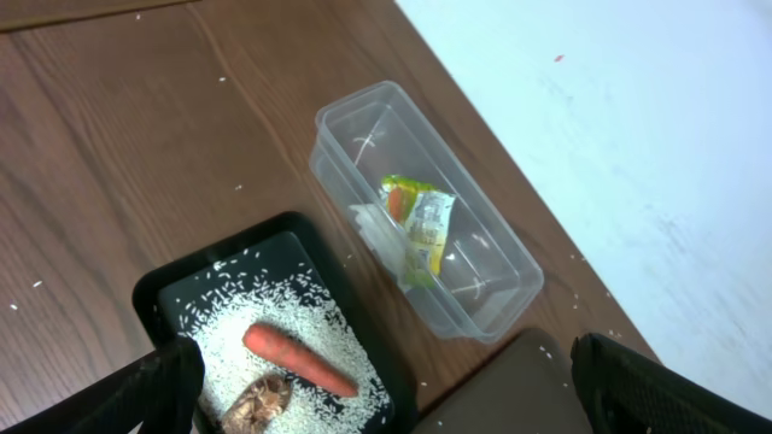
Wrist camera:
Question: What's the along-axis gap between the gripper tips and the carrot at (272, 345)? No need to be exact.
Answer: I'd say 22 centimeters.

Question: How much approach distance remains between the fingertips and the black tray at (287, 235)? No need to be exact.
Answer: Approximately 34 centimeters.

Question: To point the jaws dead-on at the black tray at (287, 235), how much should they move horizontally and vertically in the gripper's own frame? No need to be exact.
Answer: It's 12 centimeters left and 15 centimeters down in the gripper's frame.

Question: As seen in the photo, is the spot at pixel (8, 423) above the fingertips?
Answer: No.

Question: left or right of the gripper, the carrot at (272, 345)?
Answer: Pretty sure it's left.

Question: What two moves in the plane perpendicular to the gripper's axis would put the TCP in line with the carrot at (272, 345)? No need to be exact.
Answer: The alignment correction needed for the carrot at (272, 345) in the gripper frame is 12 centimeters left and 22 centimeters down.

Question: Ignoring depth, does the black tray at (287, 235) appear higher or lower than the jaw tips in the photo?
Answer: The black tray at (287, 235) is higher in the photo.

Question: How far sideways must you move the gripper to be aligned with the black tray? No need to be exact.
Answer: Should be 12 centimeters left.

